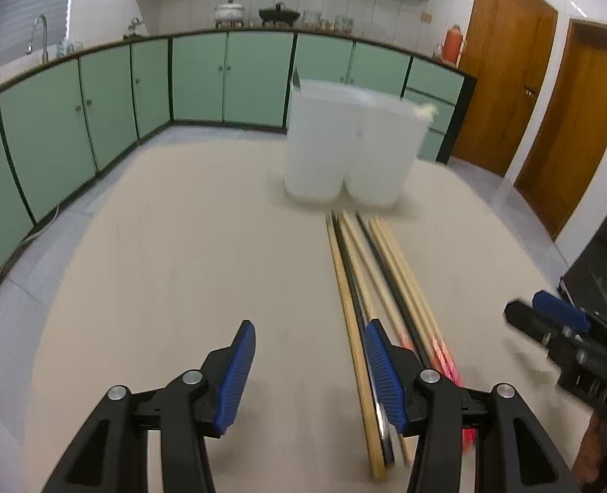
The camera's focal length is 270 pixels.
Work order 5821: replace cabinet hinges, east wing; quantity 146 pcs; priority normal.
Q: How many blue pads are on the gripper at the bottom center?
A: There are two blue pads.
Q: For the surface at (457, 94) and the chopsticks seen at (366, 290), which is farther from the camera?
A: the surface at (457, 94)
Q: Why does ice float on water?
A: Ice floats because it is less dense than liquid water.
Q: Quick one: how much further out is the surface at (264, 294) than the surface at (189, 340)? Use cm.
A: approximately 3.7 cm
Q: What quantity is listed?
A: 146 pcs
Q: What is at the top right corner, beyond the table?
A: It is a brown wooden door.
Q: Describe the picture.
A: A black gripper with blue pads faces a pale table holding a row of thin sticks and white containers, with a kitchen behind it.
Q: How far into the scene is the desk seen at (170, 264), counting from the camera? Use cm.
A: approximately 20.5 cm
